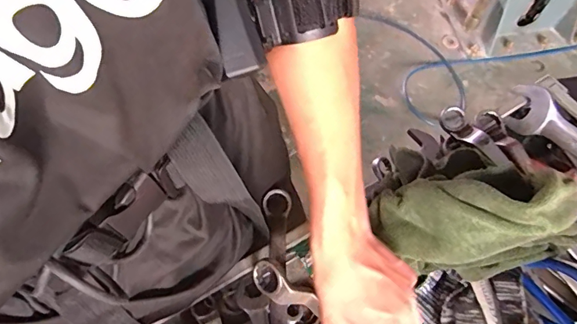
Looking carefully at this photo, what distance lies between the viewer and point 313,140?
1.070ft

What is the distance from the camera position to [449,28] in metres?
1.602

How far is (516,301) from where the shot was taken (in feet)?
1.316

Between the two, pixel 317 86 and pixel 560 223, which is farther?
pixel 560 223

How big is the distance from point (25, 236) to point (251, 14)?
18.6 centimetres

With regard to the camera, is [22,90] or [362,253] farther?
[362,253]

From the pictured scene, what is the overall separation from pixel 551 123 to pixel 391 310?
1.141 ft

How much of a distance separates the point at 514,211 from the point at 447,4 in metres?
1.466

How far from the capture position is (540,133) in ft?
1.782

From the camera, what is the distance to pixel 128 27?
0.667ft

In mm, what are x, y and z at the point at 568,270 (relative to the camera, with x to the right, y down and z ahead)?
(248, 96, 386)

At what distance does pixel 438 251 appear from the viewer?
39.5cm

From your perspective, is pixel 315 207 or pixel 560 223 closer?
pixel 315 207

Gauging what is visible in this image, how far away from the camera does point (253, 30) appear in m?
0.295

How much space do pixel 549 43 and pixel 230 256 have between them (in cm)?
159.4

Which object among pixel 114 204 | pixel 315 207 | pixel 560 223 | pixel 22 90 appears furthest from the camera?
pixel 560 223

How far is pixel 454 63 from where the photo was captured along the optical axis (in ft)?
5.025

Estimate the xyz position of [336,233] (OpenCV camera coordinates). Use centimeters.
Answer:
(3.7, 5.6, 34.2)

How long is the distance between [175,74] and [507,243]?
319 millimetres

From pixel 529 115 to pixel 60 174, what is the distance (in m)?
0.531

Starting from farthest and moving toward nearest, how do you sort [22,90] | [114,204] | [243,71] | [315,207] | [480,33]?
[480,33] → [315,207] → [243,71] → [114,204] → [22,90]

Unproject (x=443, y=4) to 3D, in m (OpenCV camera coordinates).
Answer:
(0.575, -0.583, 1.635)

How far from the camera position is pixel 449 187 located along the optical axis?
37.8 cm
